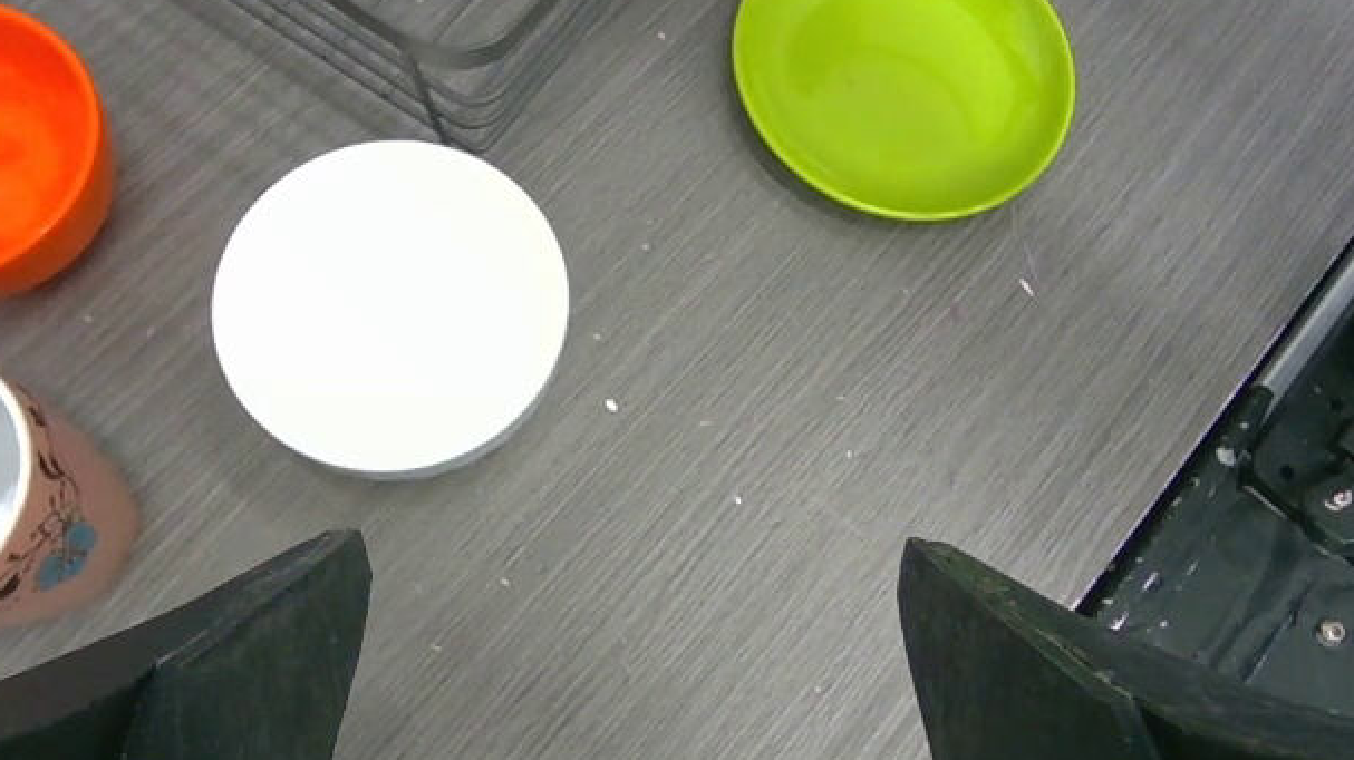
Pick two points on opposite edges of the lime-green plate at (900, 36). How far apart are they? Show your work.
Physical size ~ 15.0 cm
Edges: (734, 67), (1071, 67)
Size in pixels = 1071 - 734 = 337 px
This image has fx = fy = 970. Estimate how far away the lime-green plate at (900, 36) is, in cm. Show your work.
Depth = focal length * physical size / size in pixels = 970 * 15.0 / 337 = 43.2 cm
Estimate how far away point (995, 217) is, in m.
0.42
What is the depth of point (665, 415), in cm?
38.7
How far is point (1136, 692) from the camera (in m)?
0.08
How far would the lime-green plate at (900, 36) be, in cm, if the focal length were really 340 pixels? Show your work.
Depth = focal length * physical size / size in pixels = 340 * 15.0 / 337 = 15.1 cm
